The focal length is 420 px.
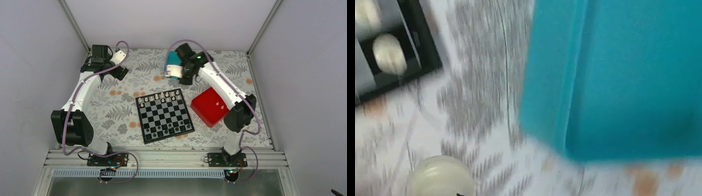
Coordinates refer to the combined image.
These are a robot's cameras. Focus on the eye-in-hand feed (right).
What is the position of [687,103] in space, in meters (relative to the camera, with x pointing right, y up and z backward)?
(0.143, -0.005, -0.422)

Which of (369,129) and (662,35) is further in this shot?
(662,35)

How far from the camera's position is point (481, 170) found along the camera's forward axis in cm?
33.4

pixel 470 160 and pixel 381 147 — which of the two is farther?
pixel 470 160

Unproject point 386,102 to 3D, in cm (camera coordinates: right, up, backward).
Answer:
(-10.0, -0.3, -28.1)

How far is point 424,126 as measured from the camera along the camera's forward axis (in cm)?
30.0

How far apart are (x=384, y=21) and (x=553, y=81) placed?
0.405 ft

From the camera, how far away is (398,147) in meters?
0.294

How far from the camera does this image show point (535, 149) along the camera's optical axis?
355 millimetres

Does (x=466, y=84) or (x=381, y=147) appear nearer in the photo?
(x=381, y=147)

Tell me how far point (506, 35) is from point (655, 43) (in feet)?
0.466

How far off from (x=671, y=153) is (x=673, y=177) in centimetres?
9.4

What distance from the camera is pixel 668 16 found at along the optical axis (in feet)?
1.268

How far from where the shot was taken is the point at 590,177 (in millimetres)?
392

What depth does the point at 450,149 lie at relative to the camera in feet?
1.035

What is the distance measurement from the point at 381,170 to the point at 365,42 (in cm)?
9.9

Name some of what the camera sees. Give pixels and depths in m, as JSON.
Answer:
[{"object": "teal box", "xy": [656, 29], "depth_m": 0.384}]

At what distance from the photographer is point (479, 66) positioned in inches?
12.24
